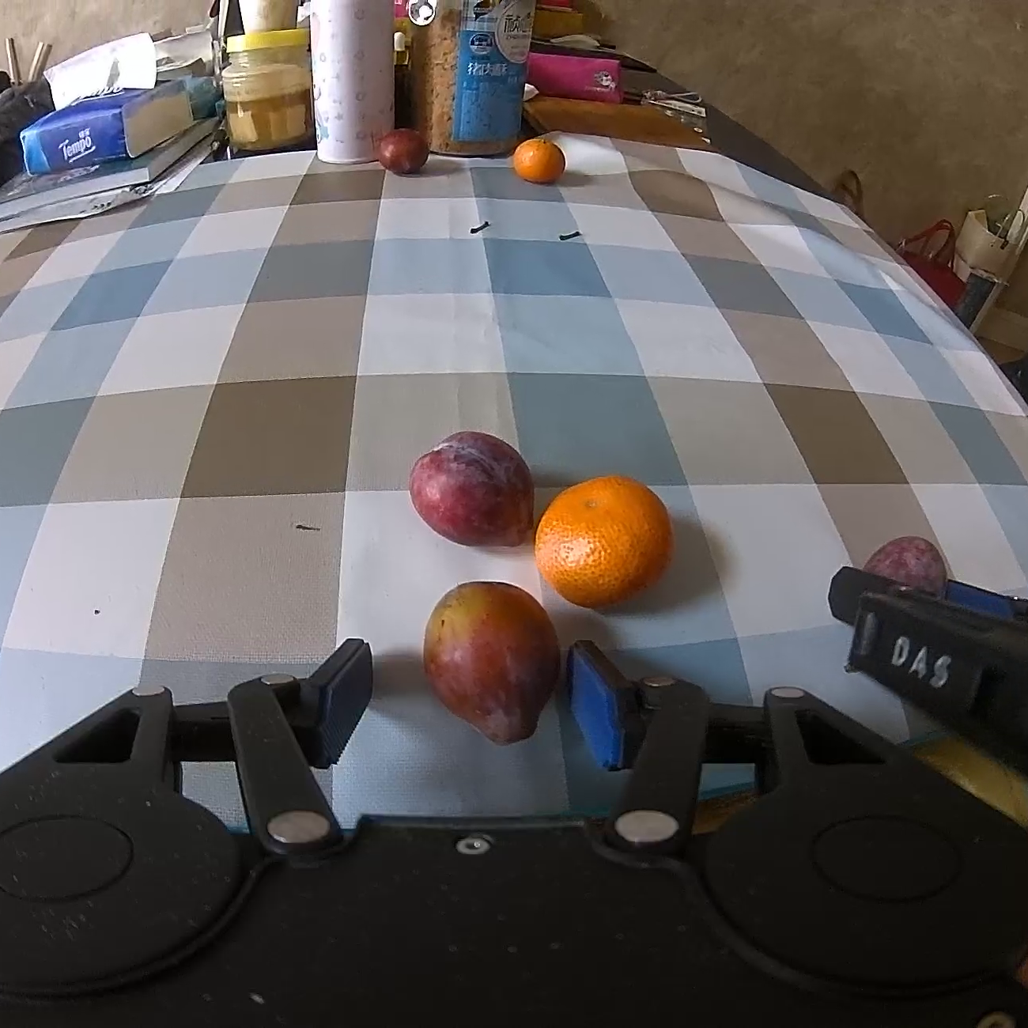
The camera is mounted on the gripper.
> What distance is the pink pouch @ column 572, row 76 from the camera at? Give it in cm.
Around 51.6 cm.
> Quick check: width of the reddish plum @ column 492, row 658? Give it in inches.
Probably around 1.4 in.
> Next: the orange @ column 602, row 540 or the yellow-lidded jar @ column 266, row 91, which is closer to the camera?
The orange is closer.
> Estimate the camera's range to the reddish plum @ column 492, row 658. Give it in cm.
It's about 13.8 cm away.
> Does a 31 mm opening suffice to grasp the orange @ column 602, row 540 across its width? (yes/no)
No.
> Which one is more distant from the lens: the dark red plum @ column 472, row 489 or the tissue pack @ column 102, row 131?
The more distant is the tissue pack.
